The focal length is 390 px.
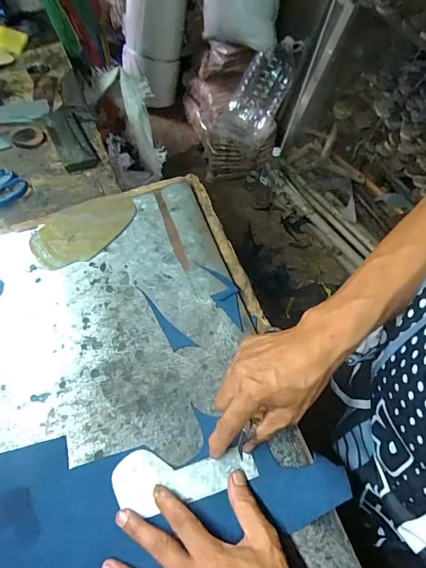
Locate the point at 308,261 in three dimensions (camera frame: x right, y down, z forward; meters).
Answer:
(0.402, -0.093, 1.642)

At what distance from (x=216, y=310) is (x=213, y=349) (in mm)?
49

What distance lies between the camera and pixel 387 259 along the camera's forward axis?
36.3 cm

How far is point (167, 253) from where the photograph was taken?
50.8 cm

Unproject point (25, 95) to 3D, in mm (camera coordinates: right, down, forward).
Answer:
(-375, -376, 784)

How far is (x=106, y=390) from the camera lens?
0.43 metres

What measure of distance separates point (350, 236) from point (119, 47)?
1673 millimetres

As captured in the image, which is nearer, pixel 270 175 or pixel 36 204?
pixel 36 204

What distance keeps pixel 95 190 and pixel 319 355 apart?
1.429 feet

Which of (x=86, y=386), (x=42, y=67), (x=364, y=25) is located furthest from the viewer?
(x=364, y=25)

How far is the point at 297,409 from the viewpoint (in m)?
0.35

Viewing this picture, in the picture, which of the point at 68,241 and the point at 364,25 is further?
the point at 364,25

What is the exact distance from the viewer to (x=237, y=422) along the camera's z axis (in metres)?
0.35

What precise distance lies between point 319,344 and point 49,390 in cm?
29.1

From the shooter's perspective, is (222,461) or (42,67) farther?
(42,67)

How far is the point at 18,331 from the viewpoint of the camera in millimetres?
466

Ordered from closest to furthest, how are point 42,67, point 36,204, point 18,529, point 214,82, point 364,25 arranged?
1. point 18,529
2. point 36,204
3. point 42,67
4. point 364,25
5. point 214,82

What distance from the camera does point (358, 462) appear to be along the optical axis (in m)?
0.43

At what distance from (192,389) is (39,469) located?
0.550ft

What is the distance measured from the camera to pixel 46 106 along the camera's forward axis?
75.1 cm

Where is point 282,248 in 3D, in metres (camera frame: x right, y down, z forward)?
(0.296, -0.153, 1.676)

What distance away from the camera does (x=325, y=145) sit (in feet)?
5.71

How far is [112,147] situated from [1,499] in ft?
3.06
